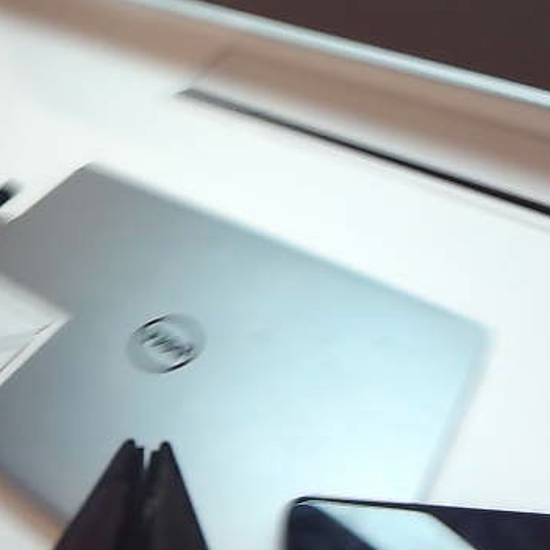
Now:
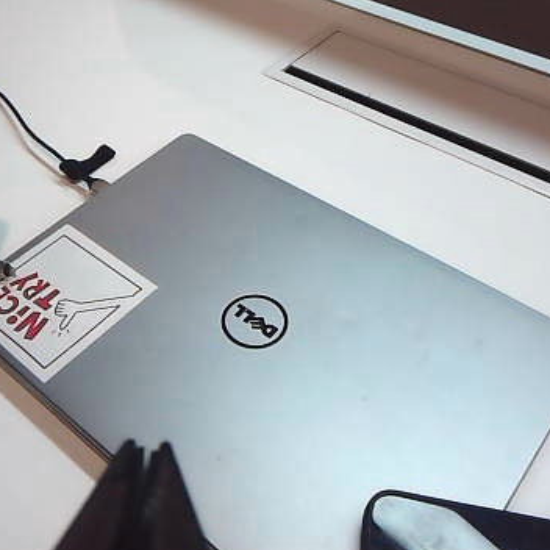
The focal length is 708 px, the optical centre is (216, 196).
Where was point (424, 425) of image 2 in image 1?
[335, 426]
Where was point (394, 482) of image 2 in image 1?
[309, 486]
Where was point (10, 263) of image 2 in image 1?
out of view
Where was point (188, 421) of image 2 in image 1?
[104, 452]
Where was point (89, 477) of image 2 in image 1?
[7, 523]
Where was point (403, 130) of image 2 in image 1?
[302, 141]
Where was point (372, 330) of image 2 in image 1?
[281, 339]
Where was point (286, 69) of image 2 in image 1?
[184, 92]
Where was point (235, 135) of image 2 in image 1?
[137, 161]
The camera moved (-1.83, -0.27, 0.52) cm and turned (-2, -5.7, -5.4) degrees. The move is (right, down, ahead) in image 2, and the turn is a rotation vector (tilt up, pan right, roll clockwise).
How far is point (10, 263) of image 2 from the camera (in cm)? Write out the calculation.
In image 1: out of view, so can't triangulate
Estimated depth ≈ 46.9 cm
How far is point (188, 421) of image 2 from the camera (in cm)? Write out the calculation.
In image 1: (104, 452)
Lens distortion: small
Without the rotation = (104, 452) rotated by (2, 5.7, 5.4) degrees = (154, 413)
Parallax in x = 154 - 188 = -34 px
Pixels from centre = 154 - 216 = -62 px
Depth = (focal length · move right - pixels from centre · move ahead) / parallax = (708 · (-1.83) - (-62) · 0.52) / (-34) = (-1295.64 - (-32.24)) / (-34) = -1263.4 / (-34) = 37.2 cm
